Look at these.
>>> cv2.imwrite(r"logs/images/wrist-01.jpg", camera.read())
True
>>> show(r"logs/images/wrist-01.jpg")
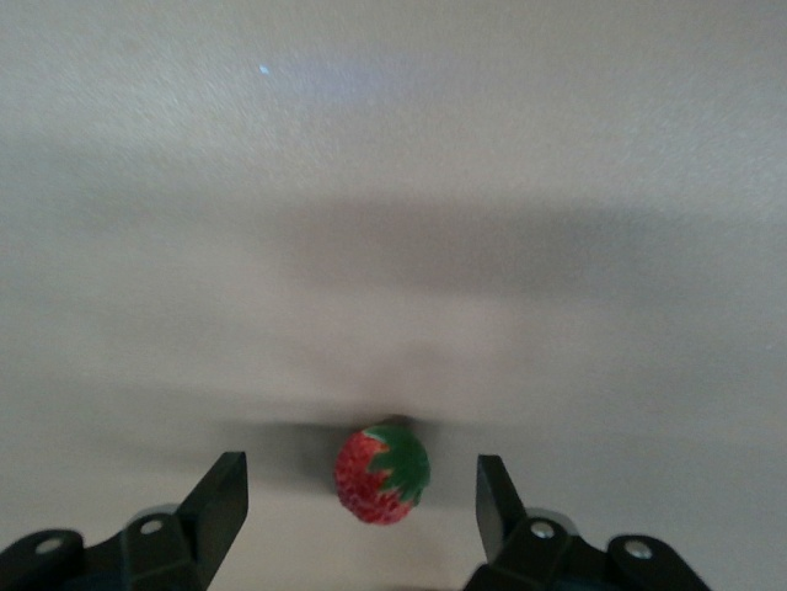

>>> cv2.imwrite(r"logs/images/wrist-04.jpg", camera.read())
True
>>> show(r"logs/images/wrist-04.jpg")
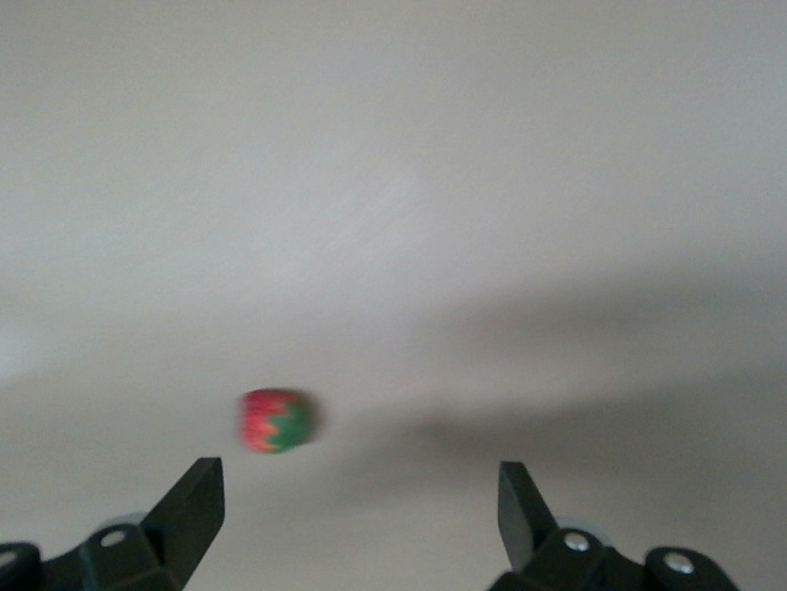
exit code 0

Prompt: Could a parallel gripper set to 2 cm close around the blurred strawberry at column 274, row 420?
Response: No

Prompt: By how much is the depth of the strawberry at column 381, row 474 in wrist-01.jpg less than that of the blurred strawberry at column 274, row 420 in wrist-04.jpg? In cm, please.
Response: 10.9 cm

